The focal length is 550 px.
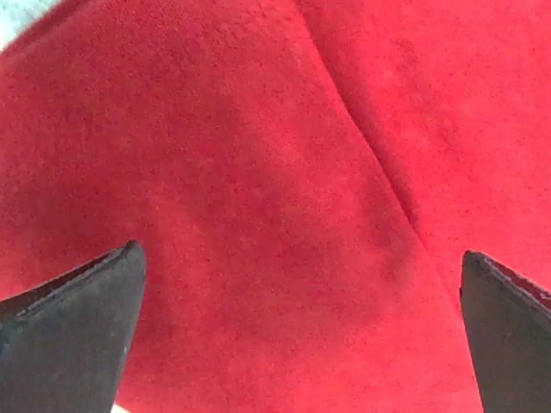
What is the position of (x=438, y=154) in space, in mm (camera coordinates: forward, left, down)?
(178, -54, -17)

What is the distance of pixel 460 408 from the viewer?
9.80 inches

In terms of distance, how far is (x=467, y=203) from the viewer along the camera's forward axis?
192 mm

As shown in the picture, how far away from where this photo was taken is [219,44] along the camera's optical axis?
0.144 m

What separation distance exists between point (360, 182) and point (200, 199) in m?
0.051

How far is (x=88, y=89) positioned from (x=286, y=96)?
5.2 cm

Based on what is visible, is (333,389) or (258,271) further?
(333,389)

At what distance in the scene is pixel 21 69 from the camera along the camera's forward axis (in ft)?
0.447

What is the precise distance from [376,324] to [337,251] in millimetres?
41

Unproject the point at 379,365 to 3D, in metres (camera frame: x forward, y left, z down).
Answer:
(0.220, -0.042, 0.064)

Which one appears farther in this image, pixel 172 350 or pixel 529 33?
pixel 172 350

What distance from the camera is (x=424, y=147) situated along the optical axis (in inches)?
6.91

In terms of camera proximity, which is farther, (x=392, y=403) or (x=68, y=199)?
(x=392, y=403)

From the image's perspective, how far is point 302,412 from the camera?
221 mm

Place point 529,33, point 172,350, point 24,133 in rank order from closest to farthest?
point 24,133 → point 529,33 → point 172,350

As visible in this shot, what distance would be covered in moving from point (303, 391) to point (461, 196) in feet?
0.316

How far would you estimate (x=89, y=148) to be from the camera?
5.89 inches

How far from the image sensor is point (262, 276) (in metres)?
0.184

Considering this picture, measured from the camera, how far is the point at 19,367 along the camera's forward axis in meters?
0.094

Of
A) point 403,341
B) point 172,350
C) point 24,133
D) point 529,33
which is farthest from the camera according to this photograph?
point 403,341

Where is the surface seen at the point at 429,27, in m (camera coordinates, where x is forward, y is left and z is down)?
(0.156, -0.045, -0.052)

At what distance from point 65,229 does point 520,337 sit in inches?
4.76

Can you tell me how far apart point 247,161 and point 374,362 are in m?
0.105
